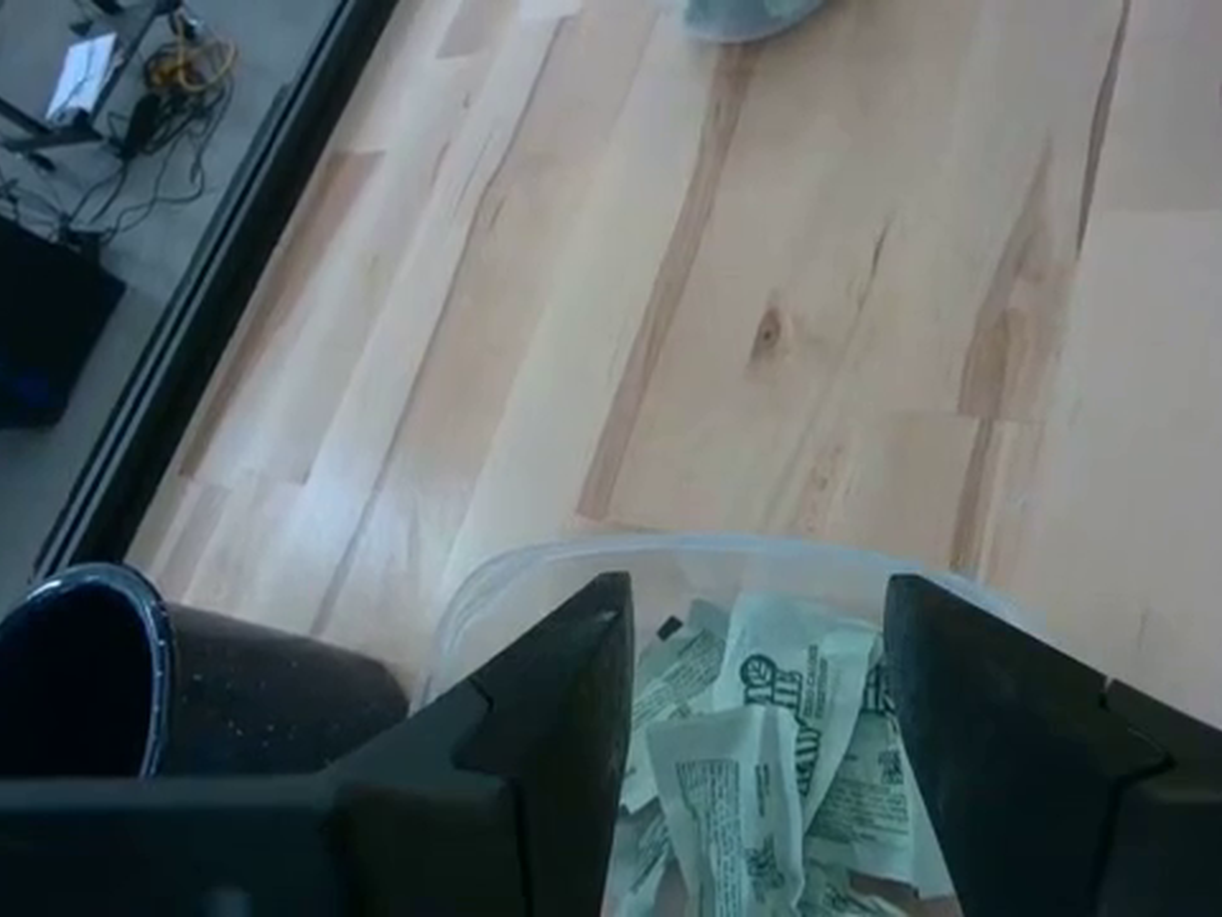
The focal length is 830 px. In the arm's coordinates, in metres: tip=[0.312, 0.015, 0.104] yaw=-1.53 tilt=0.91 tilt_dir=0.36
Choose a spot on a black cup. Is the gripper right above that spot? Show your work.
Black cup: pixel (115, 686)
Going straight down, the gripper lands at: (898, 741)
Offset right in the picture ≈ -0.210 m
Offset up in the picture ≈ 0.022 m
Picture right, in the arm's axes = (cos(yaw), sin(yaw)) = (cos(-1.53), sin(-1.53)) = (0.041, -0.999)
Picture up, in the arm's axes = (-sin(yaw), cos(yaw)) = (0.999, 0.041)
Move = offset right * picture right + offset up * picture up = -0.210 * (0.041, -0.999) + 0.022 * (0.999, 0.041) = (0.013, 0.211) m
New position = tip + move = (0.312, 0.015) + (0.013, 0.211) = (0.325, 0.226) m
Length of the move = sqrt(0.013^2 + 0.211^2) = 0.211 m
Lined up (within 0.02 m)? 0.211 >= 0.02, so no
